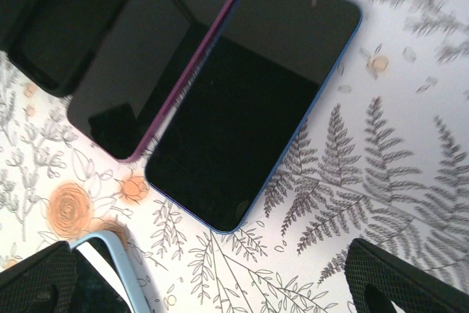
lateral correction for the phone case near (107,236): left
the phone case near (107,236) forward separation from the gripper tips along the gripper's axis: 6.6 cm
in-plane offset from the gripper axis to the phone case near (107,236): 6.7 cm left / 4.9 cm down
